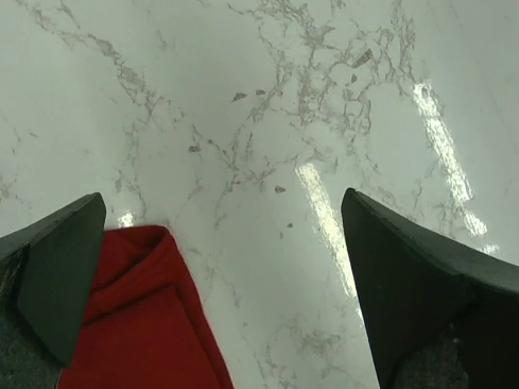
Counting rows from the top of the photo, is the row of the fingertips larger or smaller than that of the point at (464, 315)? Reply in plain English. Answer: The row number is smaller for the fingertips.
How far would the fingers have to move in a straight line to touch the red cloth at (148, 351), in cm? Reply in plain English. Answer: The straight-line distance between the gripper tips and the red cloth at (148, 351) is 24 cm.
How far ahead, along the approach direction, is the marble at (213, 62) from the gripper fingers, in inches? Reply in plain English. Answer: In the gripper's forward direction, the gap from the tips to the marble at (213, 62) measures 9 in.
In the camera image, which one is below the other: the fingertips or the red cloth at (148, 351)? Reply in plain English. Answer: In the camera image, the red cloth at (148, 351) is below the fingertips.
